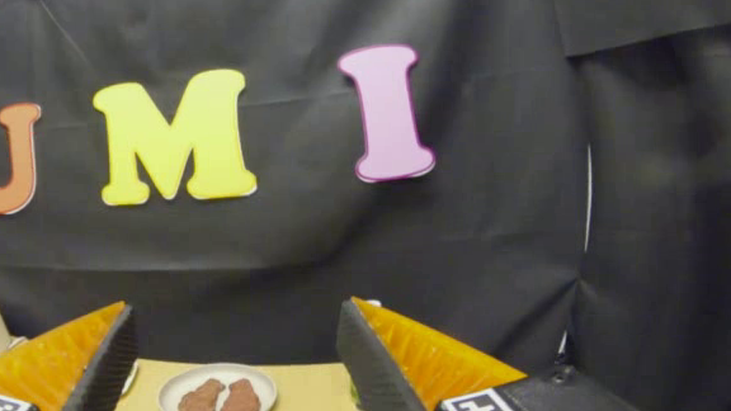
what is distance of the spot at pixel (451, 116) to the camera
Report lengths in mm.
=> 853 mm or so.
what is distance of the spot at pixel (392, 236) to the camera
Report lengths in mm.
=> 868 mm or so.
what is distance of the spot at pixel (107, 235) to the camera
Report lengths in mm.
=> 765 mm or so.
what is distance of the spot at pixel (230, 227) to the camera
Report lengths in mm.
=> 816 mm or so.
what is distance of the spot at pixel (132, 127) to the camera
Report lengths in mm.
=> 751 mm or so.
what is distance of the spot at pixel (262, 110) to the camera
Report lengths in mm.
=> 798 mm or so.
